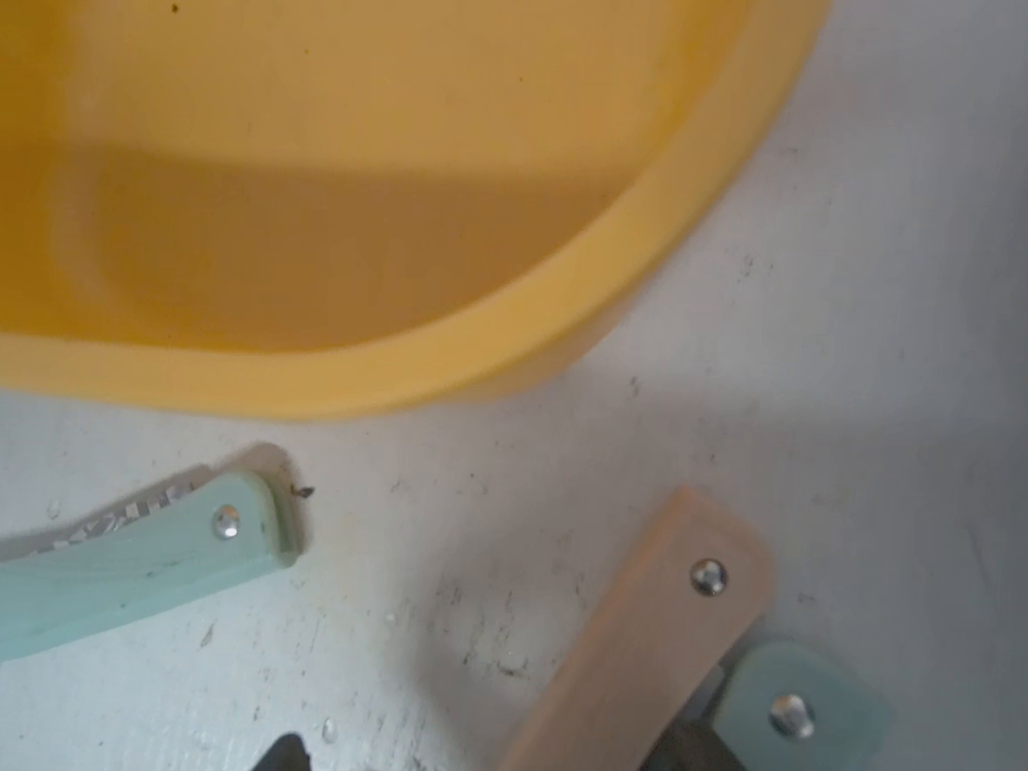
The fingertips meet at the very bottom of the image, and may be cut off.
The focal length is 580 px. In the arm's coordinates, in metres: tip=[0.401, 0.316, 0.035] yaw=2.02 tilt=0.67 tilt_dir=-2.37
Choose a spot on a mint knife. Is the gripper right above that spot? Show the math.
Mint knife: at (797, 720)
Spot straight below the gripper: (476, 731)
Gap right in the picture ≈ 0.053 m
Gap up in the picture ≈ 0.007 m
Picture right, in the arm's axes = (cos(yaw), sin(yaw)) = (cos(2.02), sin(2.02)) = (-0.434, 0.901)
Picture up, in the arm's axes = (-sin(yaw), cos(yaw)) = (-0.901, -0.434)
Move = gap right · picture right + gap up · picture up = 0.053 · (-0.434, 0.901) + 0.007 · (-0.901, -0.434) = (-0.029, 0.045) m
Target = tip + move = (0.401, 0.316) + (-0.029, 0.045) = (0.372, 0.361) m
Length of the move = √((-0.029)² + 0.045²) = 0.054 m
Lined up (within 0.02 m)? 0.054 ≥ 0.02, so no
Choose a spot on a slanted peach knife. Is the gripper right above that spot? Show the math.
Slanted peach knife: at (597, 703)
Spot straight below the gripper: (476, 731)
Gap right in the picture ≈ 0.022 m
Gap up in the picture ≈ 0.007 m
Picture right, in the arm's axes = (cos(yaw), sin(yaw)) = (cos(2.02), sin(2.02)) = (-0.434, 0.901)
Picture up, in the arm's axes = (-sin(yaw), cos(yaw)) = (-0.901, -0.434)
Move = gap right · picture right + gap up · picture up = 0.022 · (-0.434, 0.901) + 0.007 · (-0.901, -0.434) = (-0.016, 0.017) m
Target = tip + move = (0.401, 0.316) + (-0.016, 0.017) = (0.385, 0.333) m
Length of the move = √((-0.016)² + 0.017²) = 0.023 m
Lined up (within 0.02 m)? 0.023 ≥ 0.02, so no
